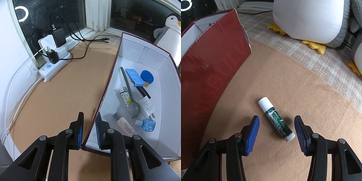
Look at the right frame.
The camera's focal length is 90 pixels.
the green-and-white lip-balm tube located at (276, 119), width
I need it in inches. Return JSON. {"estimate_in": 0.6}
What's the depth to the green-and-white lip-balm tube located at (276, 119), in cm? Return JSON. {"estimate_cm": 11.8}
